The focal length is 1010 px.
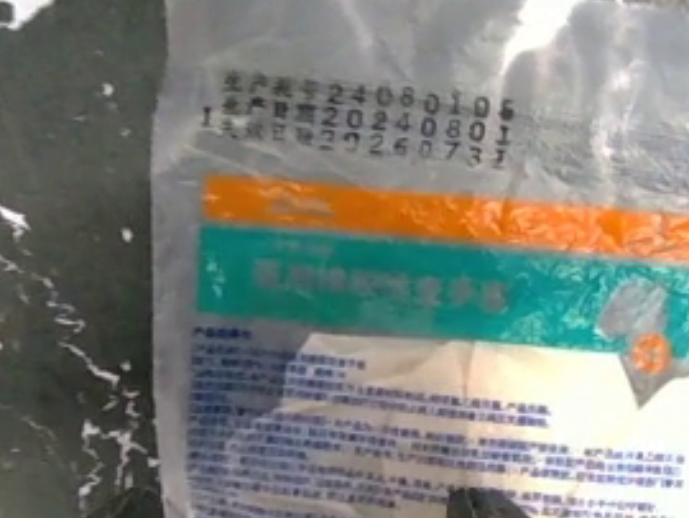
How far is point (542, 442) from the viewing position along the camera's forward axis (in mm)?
152

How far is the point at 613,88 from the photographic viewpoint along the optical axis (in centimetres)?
14.8

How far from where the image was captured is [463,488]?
0.154 metres

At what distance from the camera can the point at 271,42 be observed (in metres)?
0.151

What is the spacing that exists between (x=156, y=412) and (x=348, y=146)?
0.175 ft

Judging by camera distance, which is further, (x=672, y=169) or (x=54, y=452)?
(x=54, y=452)

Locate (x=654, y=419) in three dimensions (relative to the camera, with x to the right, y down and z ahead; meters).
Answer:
(0.047, 0.025, 0.151)

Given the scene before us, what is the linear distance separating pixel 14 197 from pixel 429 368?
71 millimetres

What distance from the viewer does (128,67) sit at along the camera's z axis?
0.155 meters

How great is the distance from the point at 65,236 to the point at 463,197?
6.3 cm

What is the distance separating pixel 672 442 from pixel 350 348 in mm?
51

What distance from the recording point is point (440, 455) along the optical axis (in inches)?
6.05

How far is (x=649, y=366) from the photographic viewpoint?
0.493 ft

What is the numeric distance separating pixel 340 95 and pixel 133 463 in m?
0.070

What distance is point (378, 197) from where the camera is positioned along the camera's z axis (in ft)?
0.497

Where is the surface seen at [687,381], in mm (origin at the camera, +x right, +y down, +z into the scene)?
(52, 19, 150)

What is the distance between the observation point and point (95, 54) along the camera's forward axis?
0.155 meters

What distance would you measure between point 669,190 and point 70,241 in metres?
0.092

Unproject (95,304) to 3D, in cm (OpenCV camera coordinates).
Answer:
(-4.0, 0.8, 16.3)
